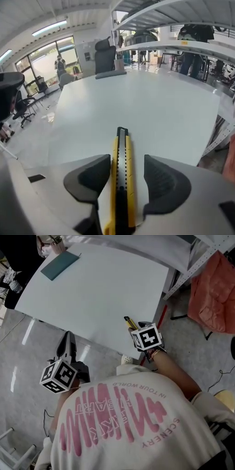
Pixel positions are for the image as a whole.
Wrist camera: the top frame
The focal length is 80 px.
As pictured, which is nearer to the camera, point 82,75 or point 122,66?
point 122,66

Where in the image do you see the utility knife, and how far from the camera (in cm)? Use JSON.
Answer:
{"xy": [121, 186], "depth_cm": 9.1}

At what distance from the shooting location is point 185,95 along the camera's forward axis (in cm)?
26.5

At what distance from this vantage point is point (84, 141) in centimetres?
18.8

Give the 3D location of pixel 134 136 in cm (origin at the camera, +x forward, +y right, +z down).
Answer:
(17.2, 3.8, 4.2)

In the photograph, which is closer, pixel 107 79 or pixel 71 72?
pixel 107 79

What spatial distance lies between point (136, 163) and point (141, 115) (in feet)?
0.43

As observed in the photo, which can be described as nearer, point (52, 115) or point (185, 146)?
point (185, 146)

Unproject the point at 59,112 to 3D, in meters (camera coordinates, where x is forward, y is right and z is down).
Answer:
(0.314, -0.254, -0.022)

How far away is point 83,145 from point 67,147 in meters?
0.05

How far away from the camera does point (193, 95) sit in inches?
10.11

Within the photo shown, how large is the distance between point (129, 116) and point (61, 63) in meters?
4.67

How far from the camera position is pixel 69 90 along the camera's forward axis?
0.51 meters

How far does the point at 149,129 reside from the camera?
17.9cm

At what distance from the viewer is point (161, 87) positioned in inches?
13.38

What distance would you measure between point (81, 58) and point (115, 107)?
5.39 metres

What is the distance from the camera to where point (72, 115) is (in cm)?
28.3

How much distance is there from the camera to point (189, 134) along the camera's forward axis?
0.14 metres
